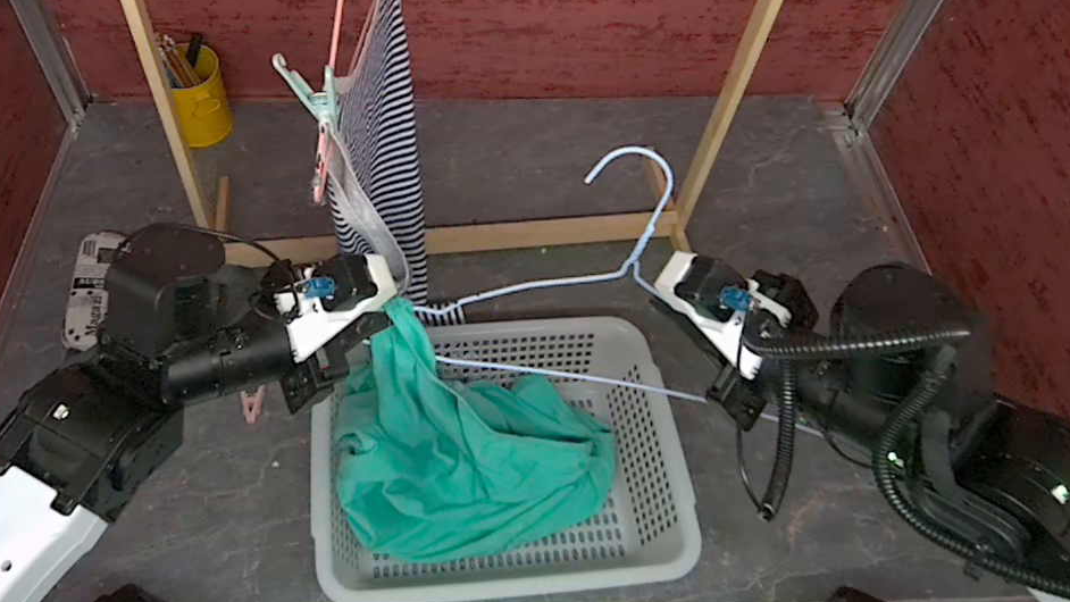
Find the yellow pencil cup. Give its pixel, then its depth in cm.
(206, 120), 112.3 cm
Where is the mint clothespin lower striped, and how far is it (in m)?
(324, 105), 0.607 m
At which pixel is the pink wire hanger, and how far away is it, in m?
(319, 186), 0.592 m
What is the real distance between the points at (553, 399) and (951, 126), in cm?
65.4
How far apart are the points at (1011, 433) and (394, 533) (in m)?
0.524
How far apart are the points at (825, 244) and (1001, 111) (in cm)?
25.5
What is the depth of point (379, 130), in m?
0.904
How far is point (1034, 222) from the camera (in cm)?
92.0
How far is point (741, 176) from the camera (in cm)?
115.7
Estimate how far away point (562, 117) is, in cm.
123.3
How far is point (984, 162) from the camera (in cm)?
100.4
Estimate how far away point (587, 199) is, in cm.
112.2
